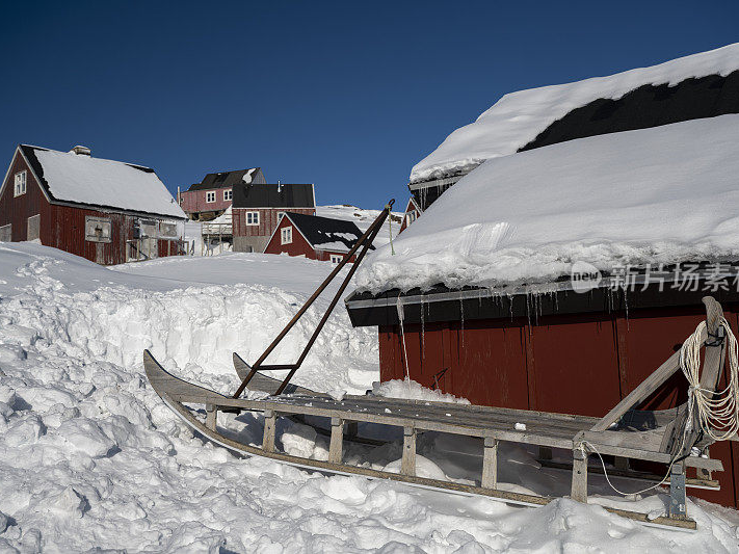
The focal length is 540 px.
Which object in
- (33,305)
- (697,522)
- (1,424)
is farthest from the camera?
(33,305)

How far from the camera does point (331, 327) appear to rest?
1209 centimetres

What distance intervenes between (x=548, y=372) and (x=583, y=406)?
490 millimetres

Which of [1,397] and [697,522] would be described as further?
[1,397]

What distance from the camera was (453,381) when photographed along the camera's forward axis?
647cm

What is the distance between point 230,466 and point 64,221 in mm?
22933

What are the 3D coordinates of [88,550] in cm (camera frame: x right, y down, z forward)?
(-194, 189, 379)

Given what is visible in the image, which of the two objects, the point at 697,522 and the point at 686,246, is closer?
the point at 697,522

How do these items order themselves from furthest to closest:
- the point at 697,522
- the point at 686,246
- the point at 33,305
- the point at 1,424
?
the point at 33,305 > the point at 1,424 > the point at 686,246 > the point at 697,522

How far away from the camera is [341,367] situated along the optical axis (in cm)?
1083

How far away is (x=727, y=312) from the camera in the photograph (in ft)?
15.3

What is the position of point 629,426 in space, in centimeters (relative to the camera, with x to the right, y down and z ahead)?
(226, 130, 463)

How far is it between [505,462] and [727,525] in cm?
214

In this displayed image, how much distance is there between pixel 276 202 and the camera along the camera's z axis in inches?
1991

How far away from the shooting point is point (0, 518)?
390cm

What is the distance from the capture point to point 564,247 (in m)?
5.00

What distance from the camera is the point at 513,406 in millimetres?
6008

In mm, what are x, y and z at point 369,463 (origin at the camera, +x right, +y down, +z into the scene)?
(3, 2155, 6253)

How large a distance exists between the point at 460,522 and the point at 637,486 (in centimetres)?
203

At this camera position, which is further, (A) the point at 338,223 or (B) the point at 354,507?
(A) the point at 338,223

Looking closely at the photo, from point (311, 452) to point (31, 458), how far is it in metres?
3.09

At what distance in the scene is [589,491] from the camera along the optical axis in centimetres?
504

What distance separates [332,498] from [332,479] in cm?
25
